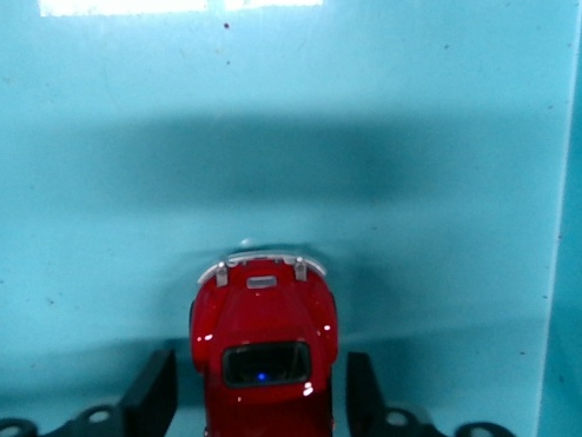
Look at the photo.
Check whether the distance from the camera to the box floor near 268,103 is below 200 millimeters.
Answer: yes
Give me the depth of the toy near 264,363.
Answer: It's 126 millimeters away.
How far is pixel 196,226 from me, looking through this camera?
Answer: Close to 150 millimeters.
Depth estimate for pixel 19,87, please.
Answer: It's roughly 133 millimeters from the lens.
